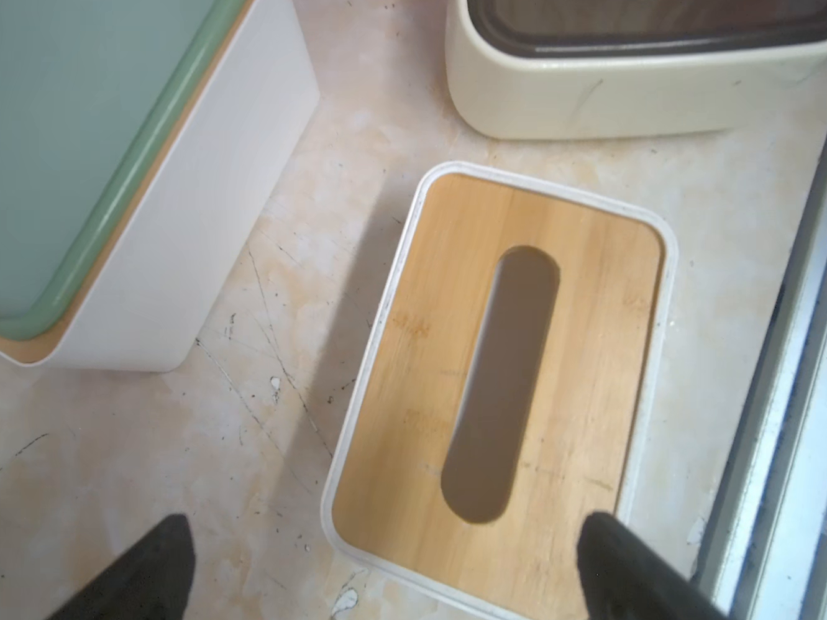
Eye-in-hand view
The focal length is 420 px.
**What is the fingertip distance to the wood-lidded box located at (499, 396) (m)? Leave out the unit.**
0.107

